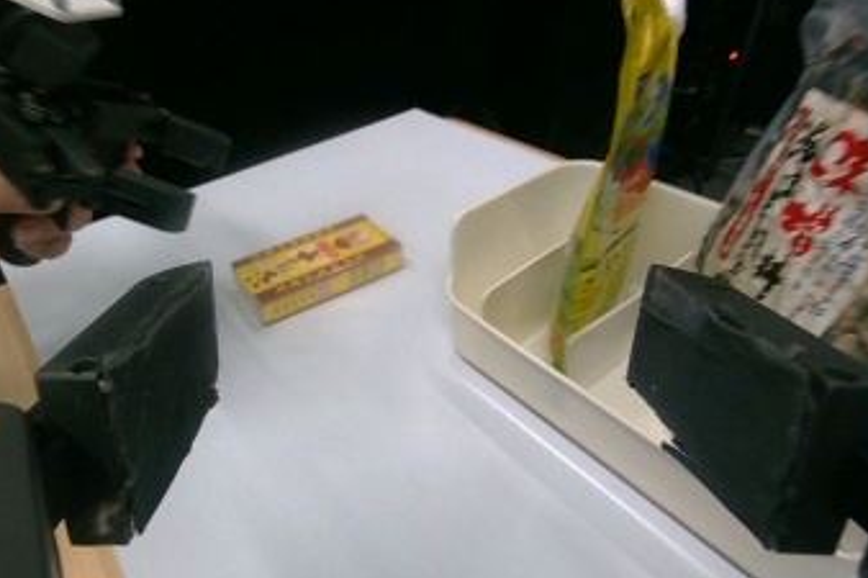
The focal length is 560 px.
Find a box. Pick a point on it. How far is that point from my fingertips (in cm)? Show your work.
Where the fingertips would meet: pixel (412, 304), depth ≈ 11.2 cm
Box: pixel (312, 268), depth ≈ 41.3 cm
Forward = object depth − fingertip depth = 41.3 − 11.2 = 30.1 cm
Right of the fingertips ≈ -5.1 cm
Down from the fingertips ≈ -0.9 cm
Straight-line distance = √(forward² + right² + down²) = √(30.1² + (-5.1)² + (-0.9)²) = 30.5 cm
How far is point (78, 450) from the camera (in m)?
0.065
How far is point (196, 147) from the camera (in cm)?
35.7
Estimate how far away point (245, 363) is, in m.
0.369
